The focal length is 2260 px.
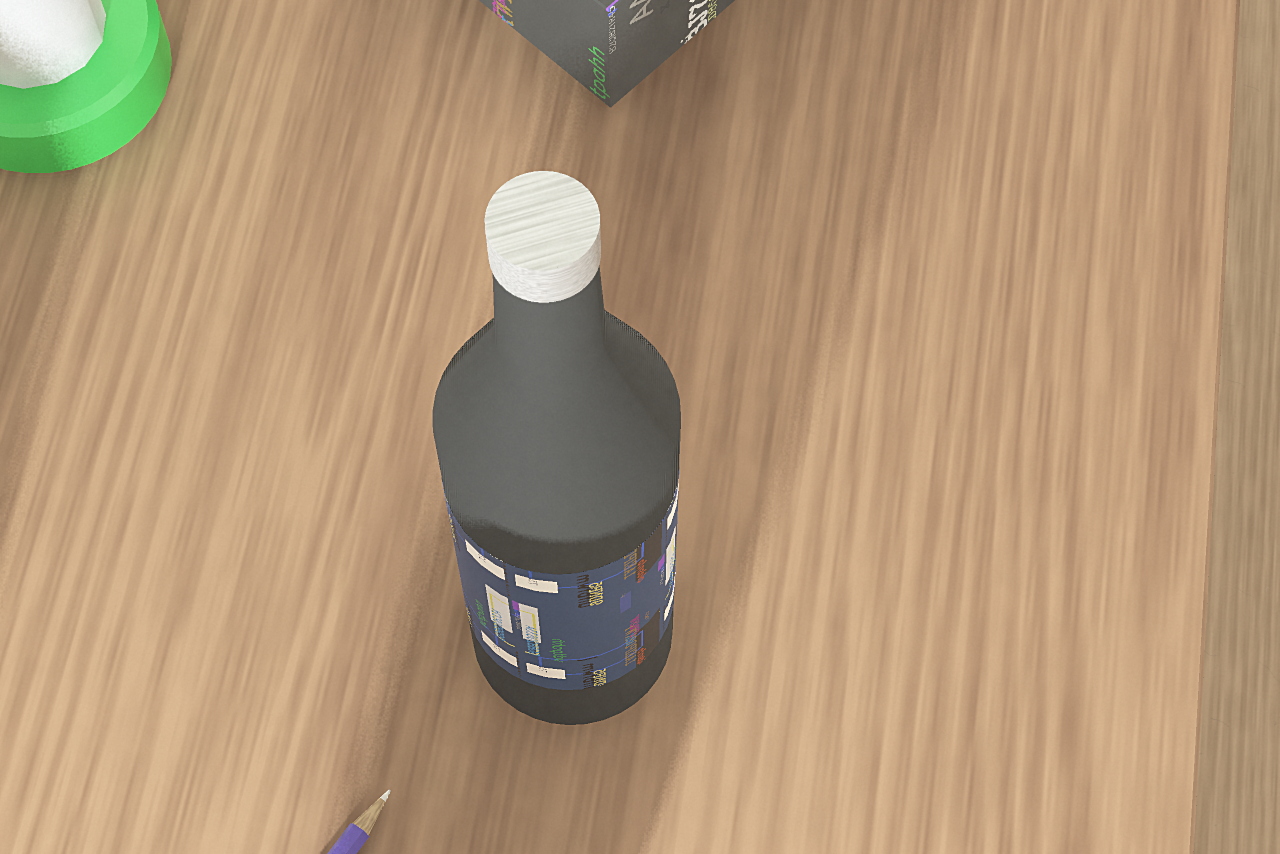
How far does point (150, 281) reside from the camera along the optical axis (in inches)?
36.28

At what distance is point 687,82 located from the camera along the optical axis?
3.163 ft

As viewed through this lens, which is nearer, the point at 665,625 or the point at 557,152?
the point at 665,625

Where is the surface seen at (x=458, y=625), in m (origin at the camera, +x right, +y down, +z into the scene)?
(-0.069, 0.075, 0.857)

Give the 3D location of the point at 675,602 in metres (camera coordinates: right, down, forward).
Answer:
(0.014, 0.067, 0.861)

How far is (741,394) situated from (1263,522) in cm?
92.6

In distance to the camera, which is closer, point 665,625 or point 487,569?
point 487,569

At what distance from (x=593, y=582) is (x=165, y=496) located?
0.782ft

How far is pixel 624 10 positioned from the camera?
906mm

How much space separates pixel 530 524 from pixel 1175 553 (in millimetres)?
311

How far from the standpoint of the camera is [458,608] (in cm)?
86.0

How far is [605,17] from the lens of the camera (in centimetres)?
90.2

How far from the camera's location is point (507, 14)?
38.17 inches

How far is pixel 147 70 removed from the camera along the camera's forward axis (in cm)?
93.0

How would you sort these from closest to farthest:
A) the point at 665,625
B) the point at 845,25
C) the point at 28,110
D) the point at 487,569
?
1. the point at 487,569
2. the point at 665,625
3. the point at 28,110
4. the point at 845,25

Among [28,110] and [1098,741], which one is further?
[28,110]

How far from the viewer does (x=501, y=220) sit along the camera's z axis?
0.585 meters

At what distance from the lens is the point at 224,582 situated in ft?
2.836

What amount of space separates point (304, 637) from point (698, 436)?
0.565ft

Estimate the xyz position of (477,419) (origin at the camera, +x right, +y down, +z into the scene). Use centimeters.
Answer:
(-4.7, -0.2, 65.8)

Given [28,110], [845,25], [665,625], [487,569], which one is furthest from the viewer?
[845,25]

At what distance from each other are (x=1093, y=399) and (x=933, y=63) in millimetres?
170

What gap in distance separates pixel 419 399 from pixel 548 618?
0.603ft
